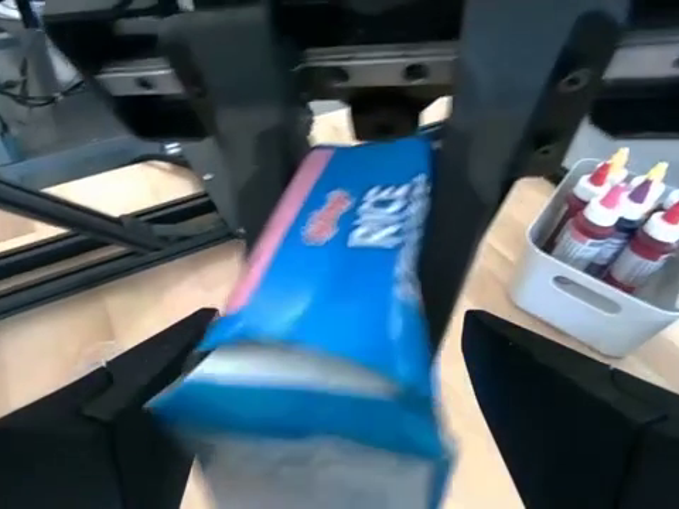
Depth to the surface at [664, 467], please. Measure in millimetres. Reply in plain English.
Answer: Its depth is about 58 mm.
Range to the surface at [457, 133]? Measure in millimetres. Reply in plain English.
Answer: 95 mm or so.
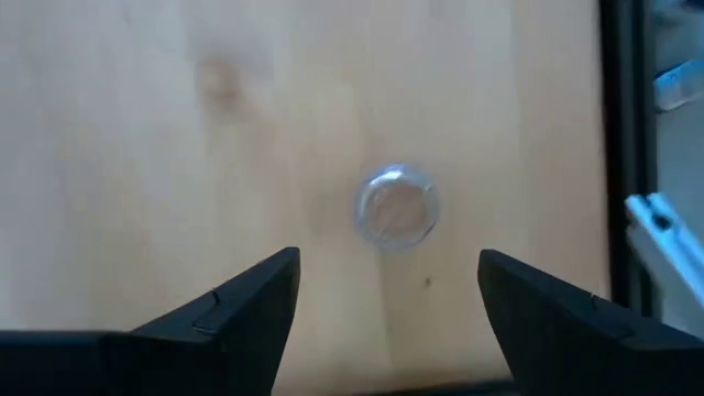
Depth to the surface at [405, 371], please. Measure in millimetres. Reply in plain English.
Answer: Its depth is about 227 mm.
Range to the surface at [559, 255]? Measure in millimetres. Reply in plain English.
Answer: 217 mm or so.
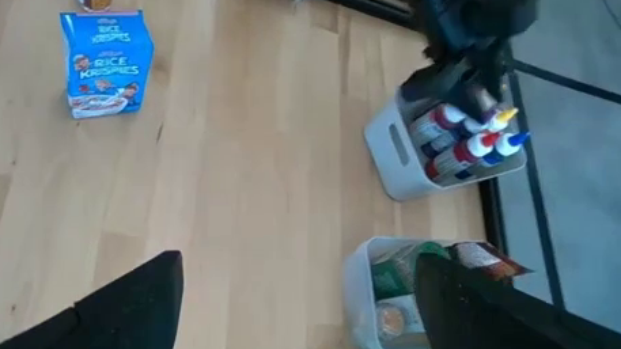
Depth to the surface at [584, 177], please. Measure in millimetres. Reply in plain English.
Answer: Its depth is about 2317 mm.
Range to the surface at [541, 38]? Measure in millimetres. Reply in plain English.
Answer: 2600 mm or so.
